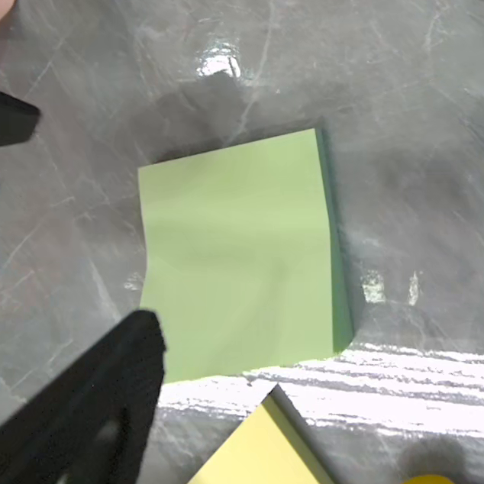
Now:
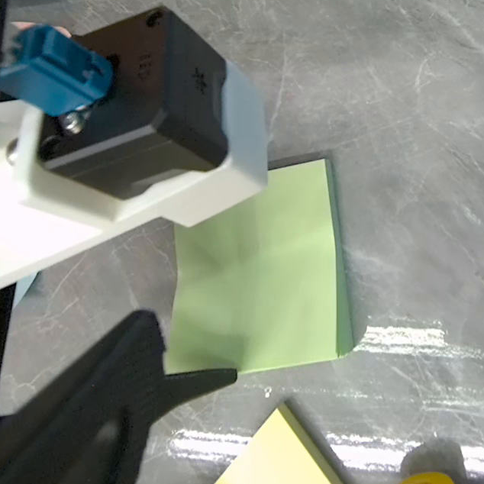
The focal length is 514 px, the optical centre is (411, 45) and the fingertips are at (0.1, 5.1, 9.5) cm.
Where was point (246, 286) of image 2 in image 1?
[227, 269]
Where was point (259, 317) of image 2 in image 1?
[242, 305]
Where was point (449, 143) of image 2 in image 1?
[462, 113]
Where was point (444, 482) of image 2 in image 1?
out of view
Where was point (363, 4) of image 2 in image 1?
out of view
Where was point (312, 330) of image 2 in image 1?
[304, 323]
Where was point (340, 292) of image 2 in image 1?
[336, 279]
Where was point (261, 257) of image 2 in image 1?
[244, 238]
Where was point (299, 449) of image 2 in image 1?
[285, 445]
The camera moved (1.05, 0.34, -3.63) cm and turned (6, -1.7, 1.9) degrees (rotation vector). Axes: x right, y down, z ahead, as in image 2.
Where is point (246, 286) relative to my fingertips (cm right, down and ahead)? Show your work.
Match in image 1: (227, 269)
Lens distortion: small
With the camera's turn undone = (227, 269) rotated by (-6, 1.7, -1.9) degrees = (243, 340)
Parallax in y = 340 − 286 = 54 px
Pixels from centre = 340 − 45 = 295 px
Depth = (focal length × move down − pixels from centre × move ahead) ÷ parallax = (514 × 0.34 − 295 × (-3.63)) ÷ 54 = (174.76 − (-1070.85)) ÷ 54 = 1245.61 ÷ 54 = 23.1 cm
Right of the camera ≈ -7.4 cm
Down from the camera ≈ 10.1 cm
Offset = (right, down, depth) − fingertips = (-7.4, 10.1, 23.1) − (0.1, 5.1, 9.5) = (-7.5, 5.0, 13.6) cm
Would the fingertips close on that exact spot? no
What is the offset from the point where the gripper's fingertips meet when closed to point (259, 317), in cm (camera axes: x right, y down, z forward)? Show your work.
Match in image 1: (242, 305)
Lens distortion: small
With the camera's turn undone = (242, 305) rotated by (-6, 1.7, -1.9) degrees = (259, 379)
Parallax in y = 379 − 317 = 62 px
Pixels from centre = 379 − 45 = 334 px
Depth = (focal length × move down − pixels from centre × move ahead) ÷ parallax = (514 × 0.34 − 334 × (-3.63)) ÷ 62 = (174.76 − (-1212.42)) ÷ 62 = 1387.18 ÷ 62 = 22.4 cm
Right of the camera ≈ -6.6 cm
Down from the camera ≈ 11.1 cm
Offset = (right, down, depth) − fingertips = (-6.6, 11.1, 22.4) − (0.1, 5.1, 9.5) = (-6.7, 6.0, 12.9) cm
Would the fingertips close on that exact spot? no
